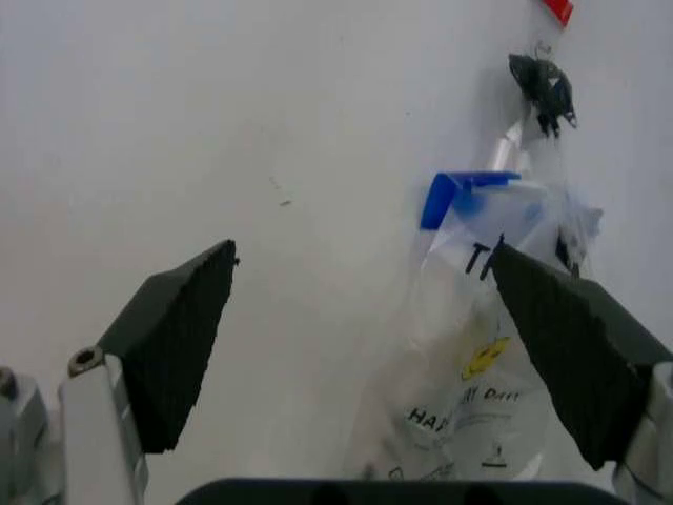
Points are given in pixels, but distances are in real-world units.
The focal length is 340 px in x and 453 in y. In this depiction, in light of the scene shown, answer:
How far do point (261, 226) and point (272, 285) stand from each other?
53 mm

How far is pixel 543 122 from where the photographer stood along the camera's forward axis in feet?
1.226

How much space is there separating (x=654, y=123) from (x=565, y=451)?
37.3 cm

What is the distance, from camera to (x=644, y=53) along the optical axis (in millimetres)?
415

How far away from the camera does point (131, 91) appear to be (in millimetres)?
319

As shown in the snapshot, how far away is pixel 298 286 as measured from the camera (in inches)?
15.57

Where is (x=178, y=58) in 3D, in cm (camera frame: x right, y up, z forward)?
(-14.8, 14.0, 32.1)

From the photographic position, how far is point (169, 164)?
1.116 feet

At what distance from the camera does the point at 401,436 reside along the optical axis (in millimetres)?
395

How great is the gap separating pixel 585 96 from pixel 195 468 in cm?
59.0

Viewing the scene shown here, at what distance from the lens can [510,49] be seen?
38.2cm

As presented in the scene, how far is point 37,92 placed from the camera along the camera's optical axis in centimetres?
30.4

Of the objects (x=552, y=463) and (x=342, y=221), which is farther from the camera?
(x=552, y=463)

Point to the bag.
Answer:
[494, 348]

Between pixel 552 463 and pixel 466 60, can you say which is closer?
pixel 466 60

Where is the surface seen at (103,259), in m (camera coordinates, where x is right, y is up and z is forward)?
(-0.237, -0.003, 0.347)

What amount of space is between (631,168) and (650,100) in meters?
0.065
